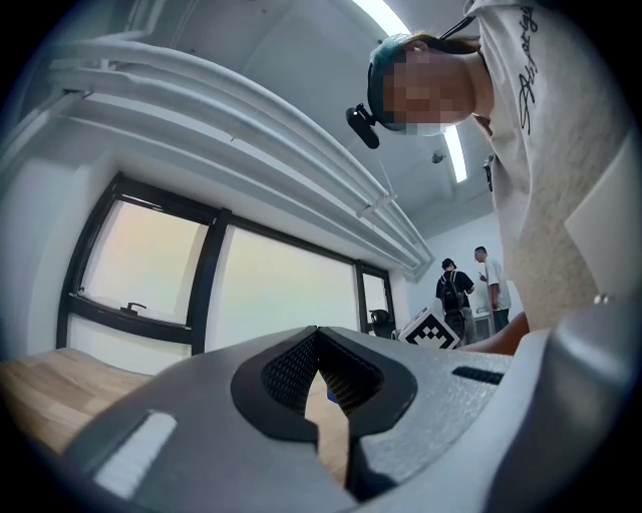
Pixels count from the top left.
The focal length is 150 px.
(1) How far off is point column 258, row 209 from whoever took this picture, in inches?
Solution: around 42.2 in
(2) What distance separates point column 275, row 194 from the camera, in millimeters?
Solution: around 1094 mm
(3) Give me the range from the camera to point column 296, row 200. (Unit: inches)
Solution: around 48.3 in
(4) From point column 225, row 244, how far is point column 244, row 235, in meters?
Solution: around 0.182 m
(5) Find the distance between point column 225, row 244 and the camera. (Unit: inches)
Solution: around 41.1 in
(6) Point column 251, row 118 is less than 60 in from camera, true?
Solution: yes
